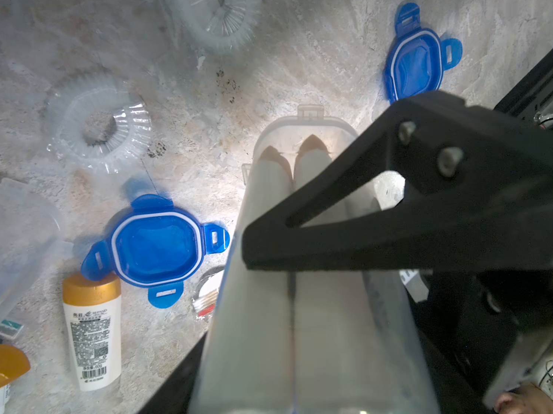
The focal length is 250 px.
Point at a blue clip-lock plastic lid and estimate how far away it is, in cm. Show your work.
Position in the image: (154, 250)
Edges: (120, 221), (184, 279)
Size in the image = sqrt((184 - 120)**2 + (279 - 221)**2) = 86 px
Actual size ~ 8.3 cm
Depth = focal length * actual size / size in the image = 250 * 8.3 / 86 = 24.1 cm
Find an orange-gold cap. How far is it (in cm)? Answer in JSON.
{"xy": [84, 292], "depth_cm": 22.2}
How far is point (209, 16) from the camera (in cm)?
20.9
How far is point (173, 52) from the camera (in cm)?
20.8
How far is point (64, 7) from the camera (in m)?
0.17
